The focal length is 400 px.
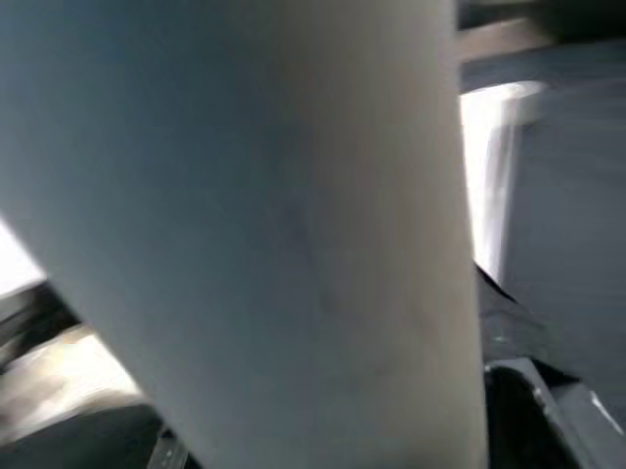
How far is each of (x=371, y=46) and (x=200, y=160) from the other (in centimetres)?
2.1

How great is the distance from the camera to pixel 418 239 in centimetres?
5.0

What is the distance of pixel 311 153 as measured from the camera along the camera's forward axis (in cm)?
4.2

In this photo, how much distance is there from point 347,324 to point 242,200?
0.83 inches

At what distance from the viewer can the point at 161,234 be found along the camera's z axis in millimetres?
44

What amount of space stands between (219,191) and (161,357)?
28 millimetres

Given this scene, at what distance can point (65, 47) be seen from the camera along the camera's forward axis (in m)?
0.038

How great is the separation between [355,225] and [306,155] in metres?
0.010

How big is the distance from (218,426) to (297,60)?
0.178 feet

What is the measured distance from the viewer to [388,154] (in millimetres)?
45

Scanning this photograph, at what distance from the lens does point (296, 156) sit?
0.041 meters

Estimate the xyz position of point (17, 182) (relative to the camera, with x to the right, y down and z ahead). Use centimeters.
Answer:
(-3.2, -0.5, 4.3)

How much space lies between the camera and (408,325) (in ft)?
0.174

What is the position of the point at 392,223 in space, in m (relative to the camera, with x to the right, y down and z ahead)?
(0.009, -0.001, 0.048)

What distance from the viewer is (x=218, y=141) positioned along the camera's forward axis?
0.131 feet

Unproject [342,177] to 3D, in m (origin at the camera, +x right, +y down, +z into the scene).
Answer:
(0.003, -0.006, 0.044)

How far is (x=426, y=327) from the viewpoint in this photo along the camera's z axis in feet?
0.179
